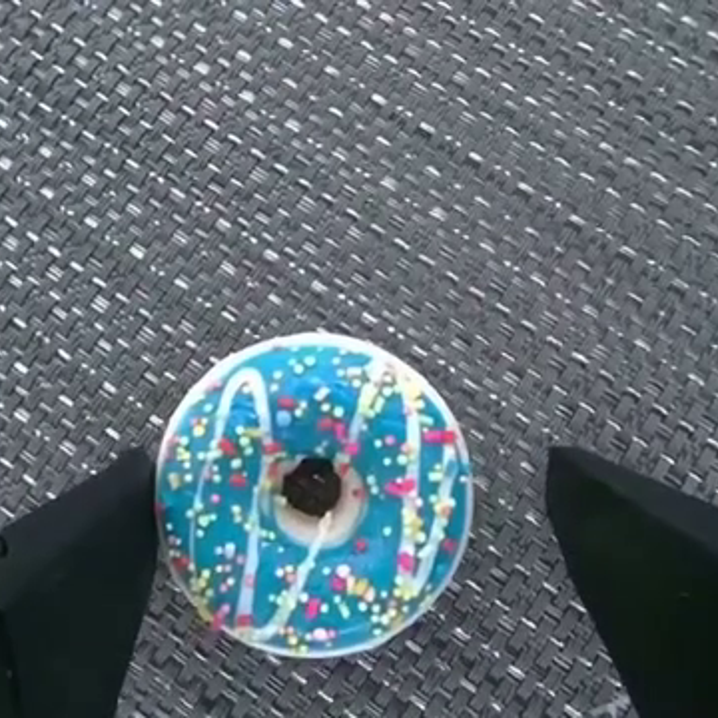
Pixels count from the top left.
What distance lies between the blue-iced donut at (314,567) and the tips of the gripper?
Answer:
About 23mm
